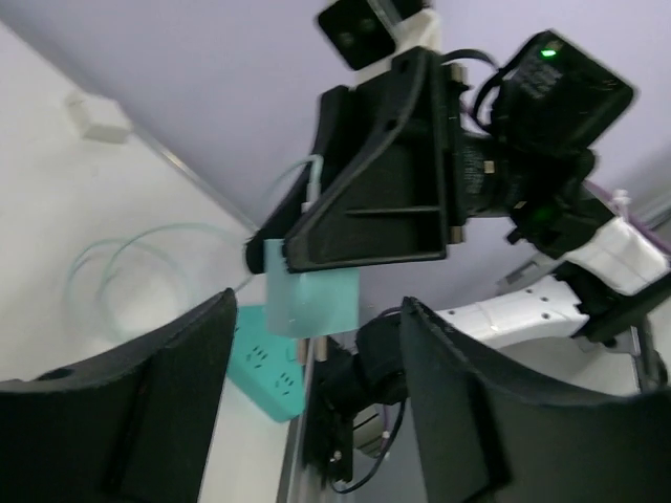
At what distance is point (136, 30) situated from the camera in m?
0.577

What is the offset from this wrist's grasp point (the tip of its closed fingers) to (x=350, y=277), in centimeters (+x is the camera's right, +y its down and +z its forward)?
(1.3, -0.7, 3.7)

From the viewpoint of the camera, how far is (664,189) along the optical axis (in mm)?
680

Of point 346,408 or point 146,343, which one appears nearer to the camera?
point 146,343

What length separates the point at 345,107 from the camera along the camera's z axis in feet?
0.759

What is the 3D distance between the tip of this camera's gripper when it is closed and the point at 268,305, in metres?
0.040

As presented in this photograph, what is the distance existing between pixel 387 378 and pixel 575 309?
0.230 meters

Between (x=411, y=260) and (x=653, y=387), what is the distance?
55.7cm

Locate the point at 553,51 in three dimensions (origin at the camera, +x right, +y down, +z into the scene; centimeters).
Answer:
(12.1, -11.2, 22.4)

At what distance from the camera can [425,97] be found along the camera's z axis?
7.68 inches

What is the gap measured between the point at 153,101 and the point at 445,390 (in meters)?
0.669

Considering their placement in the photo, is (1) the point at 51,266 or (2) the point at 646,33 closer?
(1) the point at 51,266

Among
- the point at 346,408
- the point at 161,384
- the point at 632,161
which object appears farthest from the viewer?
the point at 632,161

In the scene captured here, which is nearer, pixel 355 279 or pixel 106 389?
pixel 106 389

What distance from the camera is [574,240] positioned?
297mm

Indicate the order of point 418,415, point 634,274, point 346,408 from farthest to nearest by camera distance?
point 346,408 > point 634,274 > point 418,415

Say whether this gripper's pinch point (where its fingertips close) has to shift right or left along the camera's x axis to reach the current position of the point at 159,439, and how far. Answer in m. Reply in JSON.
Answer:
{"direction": "left", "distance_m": 0.031}

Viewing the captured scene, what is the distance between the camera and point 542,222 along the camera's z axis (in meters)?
0.286

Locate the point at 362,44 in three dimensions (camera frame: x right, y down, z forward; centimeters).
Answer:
(1.7, -12.4, 24.0)

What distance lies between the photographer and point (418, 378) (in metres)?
0.116

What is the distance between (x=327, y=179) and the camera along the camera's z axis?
215mm

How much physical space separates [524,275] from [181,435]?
72.8 centimetres

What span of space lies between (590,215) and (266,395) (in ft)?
1.103

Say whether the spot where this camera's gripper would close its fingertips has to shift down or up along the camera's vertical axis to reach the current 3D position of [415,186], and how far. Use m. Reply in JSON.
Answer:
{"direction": "up", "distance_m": 0.051}

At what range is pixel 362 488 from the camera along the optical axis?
0.472 metres

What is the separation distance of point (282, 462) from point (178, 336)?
0.371 meters

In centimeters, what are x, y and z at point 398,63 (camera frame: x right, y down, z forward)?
(3.2, -9.3, 19.8)
